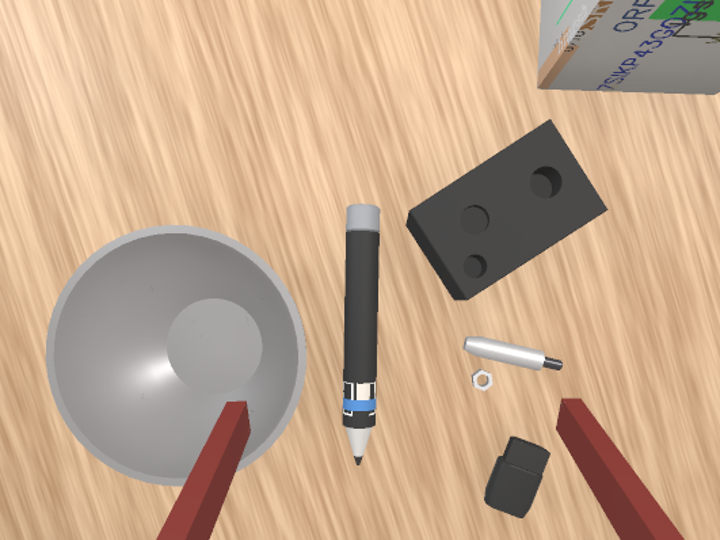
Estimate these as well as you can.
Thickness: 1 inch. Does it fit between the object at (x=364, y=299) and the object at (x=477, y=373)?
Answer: yes
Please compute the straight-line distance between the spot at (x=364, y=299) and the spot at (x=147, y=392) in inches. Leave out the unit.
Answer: 5
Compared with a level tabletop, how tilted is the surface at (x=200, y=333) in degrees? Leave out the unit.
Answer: 0
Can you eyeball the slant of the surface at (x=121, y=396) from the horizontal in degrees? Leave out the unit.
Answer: 56
